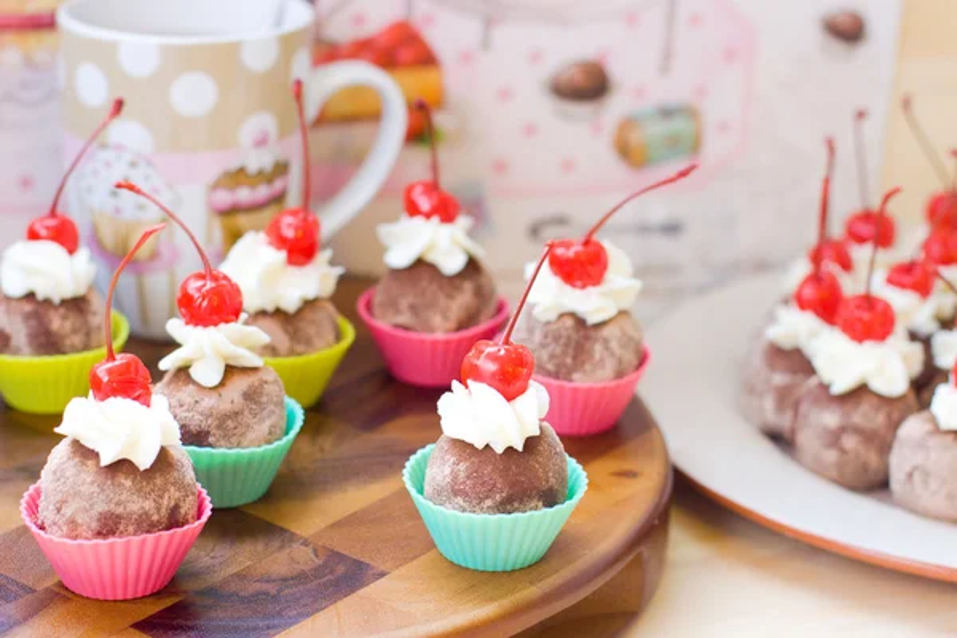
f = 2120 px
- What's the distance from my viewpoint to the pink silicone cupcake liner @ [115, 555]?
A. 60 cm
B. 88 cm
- A
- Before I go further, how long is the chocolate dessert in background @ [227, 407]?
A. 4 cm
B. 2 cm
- A
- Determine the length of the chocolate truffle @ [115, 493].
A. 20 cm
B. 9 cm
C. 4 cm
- C
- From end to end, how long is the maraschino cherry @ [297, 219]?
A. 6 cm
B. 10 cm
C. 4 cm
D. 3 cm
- A
